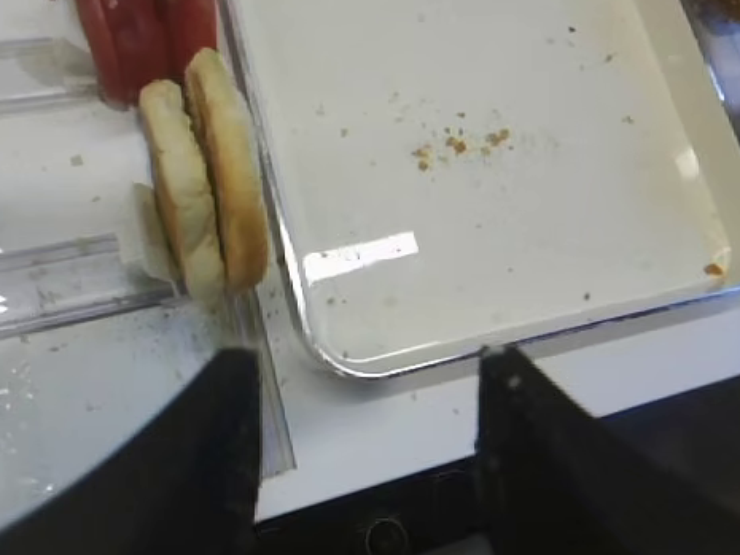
Question: When you look at this picture and think about how far things are from the camera, which would you say is nearer, point x=296, y=531 or point x=164, y=506? Answer in a sentence.
Answer: Point x=164, y=506 is closer to the camera.

Question: When you look at this picture and think about how far things are from the camera, which would you say is nearer, point x=21, y=395 or point x=724, y=409? Answer in a sentence.
Answer: Point x=21, y=395 is closer to the camera.

Question: If I drew a straight line from point x=724, y=409 to point x=296, y=531, how long would it be? Tell me briefly.
Answer: Around 22.4 cm.

Question: Tell me the distance from the viewpoint to point x=24, y=105. Answer in a sentence.
Answer: The depth is 35.2 cm.

Question: How far into the scene is point x=370, y=317, counting from the camera? Answer in a sentence.
Answer: It's about 36.5 cm away.

Question: What depth does the camera see point x=123, y=85 at? Tell me briefly.
Answer: About 32.7 cm.

Question: distance from point x=164, y=506 to point x=21, y=395? Answer in a sentence.
Answer: My estimate is 27.8 cm.

Question: Distance of point x=123, y=85 relative to point x=370, y=317? Tell me briefly.
Answer: ~15.0 cm

